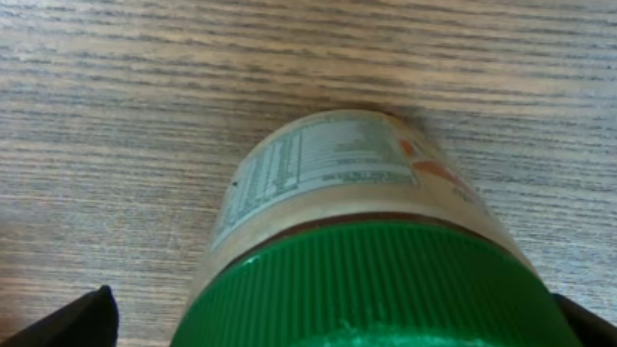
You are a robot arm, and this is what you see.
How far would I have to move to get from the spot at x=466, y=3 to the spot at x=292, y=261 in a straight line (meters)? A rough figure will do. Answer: 0.08m
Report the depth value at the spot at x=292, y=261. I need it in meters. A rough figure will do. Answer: 0.06m
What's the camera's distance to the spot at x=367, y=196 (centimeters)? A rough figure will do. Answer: 8cm
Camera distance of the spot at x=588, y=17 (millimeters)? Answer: 116mm
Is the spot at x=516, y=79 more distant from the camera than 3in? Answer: Yes
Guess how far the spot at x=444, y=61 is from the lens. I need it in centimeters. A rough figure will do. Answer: 12cm
